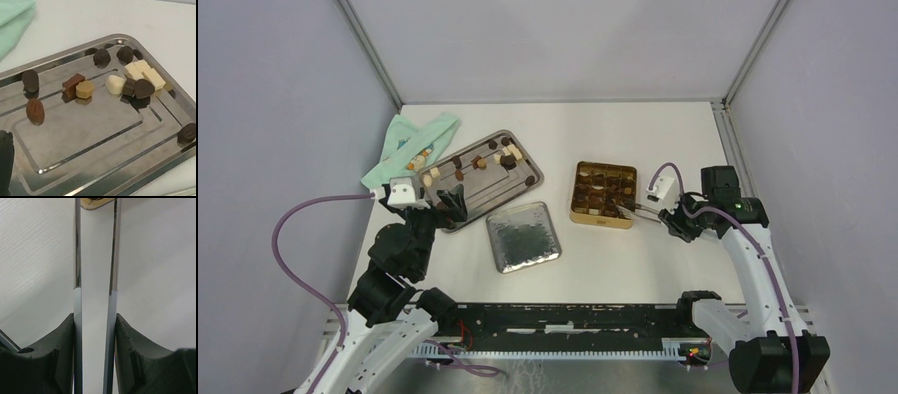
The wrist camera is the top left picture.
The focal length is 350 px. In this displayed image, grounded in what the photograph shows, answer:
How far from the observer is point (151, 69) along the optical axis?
565mm

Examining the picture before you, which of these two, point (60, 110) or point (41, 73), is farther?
point (41, 73)

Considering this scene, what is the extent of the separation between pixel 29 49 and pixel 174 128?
0.271 m

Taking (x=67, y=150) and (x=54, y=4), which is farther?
(x=54, y=4)

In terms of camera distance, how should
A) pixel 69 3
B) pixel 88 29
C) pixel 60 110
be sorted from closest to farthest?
pixel 60 110
pixel 88 29
pixel 69 3

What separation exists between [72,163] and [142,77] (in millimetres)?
179

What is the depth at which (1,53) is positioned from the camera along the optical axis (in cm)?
55.7

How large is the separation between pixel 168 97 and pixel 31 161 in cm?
23.6

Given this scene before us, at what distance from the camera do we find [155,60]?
0.604 metres

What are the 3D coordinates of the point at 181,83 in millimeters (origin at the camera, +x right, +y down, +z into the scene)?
(140, -25, 579)

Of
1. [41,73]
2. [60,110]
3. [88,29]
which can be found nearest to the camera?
[60,110]

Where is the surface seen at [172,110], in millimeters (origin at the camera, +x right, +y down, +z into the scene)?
(116, 19, 539)

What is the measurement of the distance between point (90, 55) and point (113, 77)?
7.3 centimetres

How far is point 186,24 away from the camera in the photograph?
67.8 centimetres

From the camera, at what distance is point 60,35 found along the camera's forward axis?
2.025 feet

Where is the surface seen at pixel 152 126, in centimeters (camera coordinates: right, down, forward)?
(8.2, 4.2, 51.7)

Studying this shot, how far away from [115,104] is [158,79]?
3.24 inches

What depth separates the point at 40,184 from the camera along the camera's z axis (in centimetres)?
44.3

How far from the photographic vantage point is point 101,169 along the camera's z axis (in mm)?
464

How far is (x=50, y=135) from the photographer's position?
19.22 inches

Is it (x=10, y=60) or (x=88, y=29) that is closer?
(x=10, y=60)

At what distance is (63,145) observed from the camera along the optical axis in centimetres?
48.1

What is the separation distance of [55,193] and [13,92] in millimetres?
171
